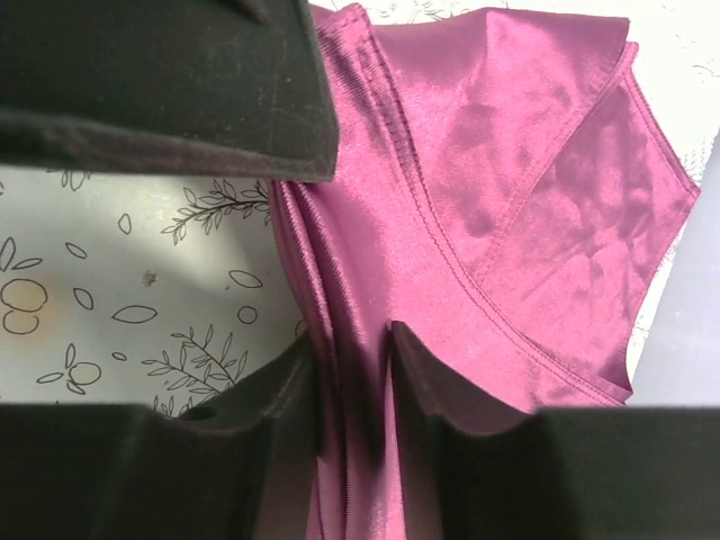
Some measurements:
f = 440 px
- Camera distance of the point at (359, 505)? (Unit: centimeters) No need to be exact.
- 13 centimetres
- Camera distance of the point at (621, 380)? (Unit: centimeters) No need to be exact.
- 30 centimetres
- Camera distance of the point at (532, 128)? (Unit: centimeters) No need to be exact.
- 19 centimetres
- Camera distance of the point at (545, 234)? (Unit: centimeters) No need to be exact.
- 22 centimetres
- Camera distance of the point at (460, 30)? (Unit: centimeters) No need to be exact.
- 16 centimetres
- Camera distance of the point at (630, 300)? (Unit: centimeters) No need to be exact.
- 30 centimetres
